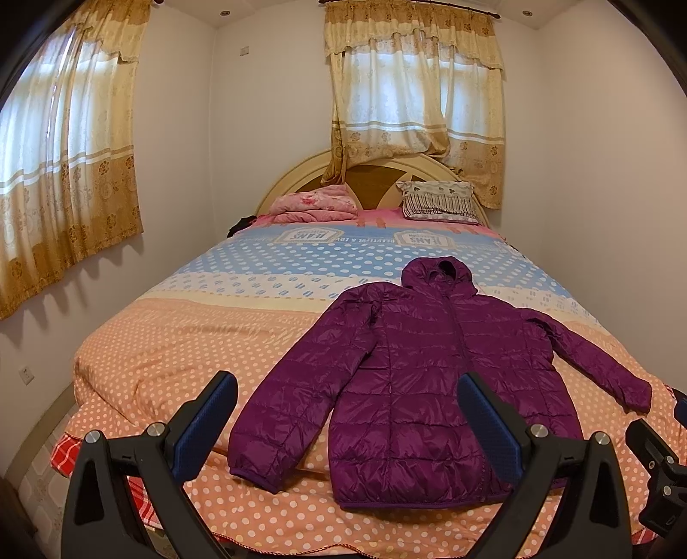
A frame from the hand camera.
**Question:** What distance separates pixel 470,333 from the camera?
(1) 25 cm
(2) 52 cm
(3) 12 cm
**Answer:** 2

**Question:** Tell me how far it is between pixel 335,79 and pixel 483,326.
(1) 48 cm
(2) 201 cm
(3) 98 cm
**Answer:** 2

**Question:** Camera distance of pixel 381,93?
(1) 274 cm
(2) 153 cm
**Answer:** 2

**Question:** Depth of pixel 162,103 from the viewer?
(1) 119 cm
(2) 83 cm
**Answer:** 1

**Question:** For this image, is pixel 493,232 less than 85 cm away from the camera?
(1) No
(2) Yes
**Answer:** 1

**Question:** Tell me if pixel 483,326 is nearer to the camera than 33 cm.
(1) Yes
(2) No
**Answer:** 2

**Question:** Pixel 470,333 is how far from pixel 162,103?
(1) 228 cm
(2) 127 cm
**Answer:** 1

